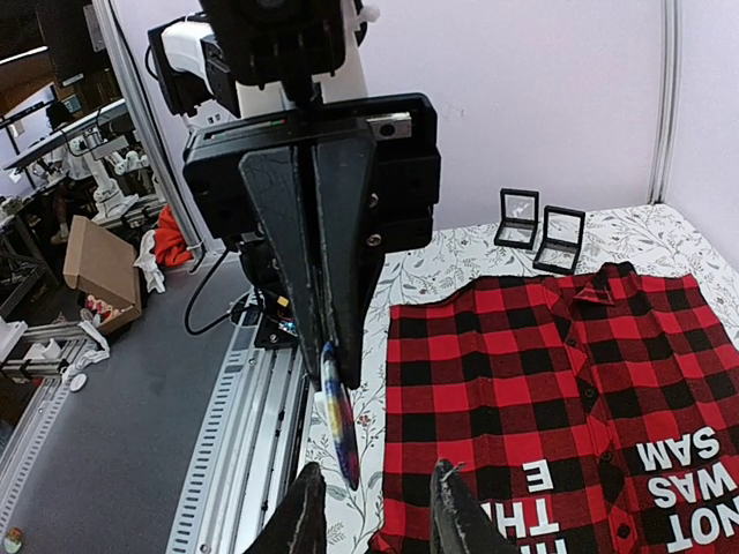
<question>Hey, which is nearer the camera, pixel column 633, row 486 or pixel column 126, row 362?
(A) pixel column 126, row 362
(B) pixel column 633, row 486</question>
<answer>B</answer>
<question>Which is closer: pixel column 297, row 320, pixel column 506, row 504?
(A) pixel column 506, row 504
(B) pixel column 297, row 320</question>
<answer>B</answer>
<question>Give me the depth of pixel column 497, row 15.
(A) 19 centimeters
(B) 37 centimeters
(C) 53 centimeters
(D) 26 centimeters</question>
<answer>C</answer>
